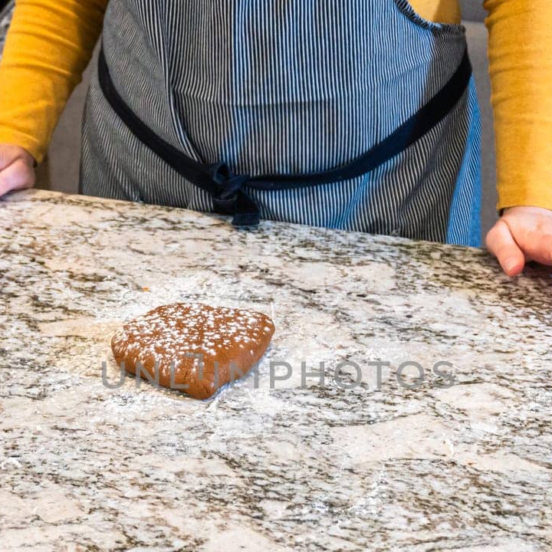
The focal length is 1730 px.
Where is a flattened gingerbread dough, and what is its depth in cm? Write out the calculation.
Pixel: (193, 346)
Edges: (113, 351), (271, 340)
Apparent span = √((271 - 113)² + (351 - 340)²) = 158 px
Real span ≈ 12.5 cm
Depth = focal length · real span / apparent span = 1730 · 12.5 / 158 = 136.9 cm
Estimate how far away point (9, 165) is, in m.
1.710
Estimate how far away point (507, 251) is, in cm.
154.8
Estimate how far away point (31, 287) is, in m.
1.516
